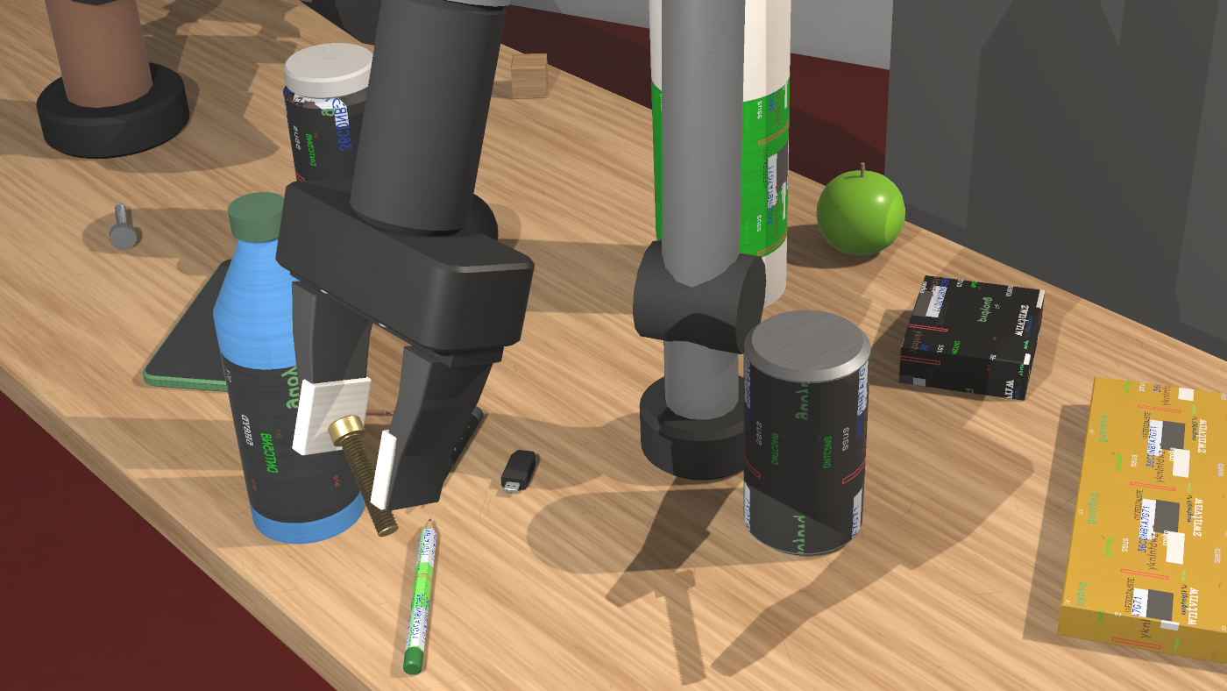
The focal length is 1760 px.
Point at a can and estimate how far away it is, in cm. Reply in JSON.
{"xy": [804, 430], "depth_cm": 90.8}
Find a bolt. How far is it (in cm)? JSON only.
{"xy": [361, 467], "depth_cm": 63.0}
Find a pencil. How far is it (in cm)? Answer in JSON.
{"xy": [420, 601], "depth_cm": 92.7}
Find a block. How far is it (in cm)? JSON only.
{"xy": [529, 75], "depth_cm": 144.5}
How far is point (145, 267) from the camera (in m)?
1.25
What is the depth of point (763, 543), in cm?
96.1
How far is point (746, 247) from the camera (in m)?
1.14
